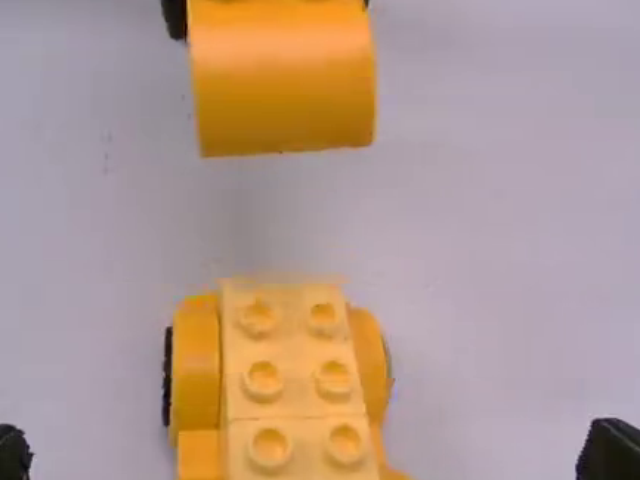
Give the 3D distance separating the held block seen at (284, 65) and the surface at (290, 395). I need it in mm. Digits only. 70
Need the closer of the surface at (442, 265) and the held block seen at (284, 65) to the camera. held block seen at (284, 65)
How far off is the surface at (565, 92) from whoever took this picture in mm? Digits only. 332
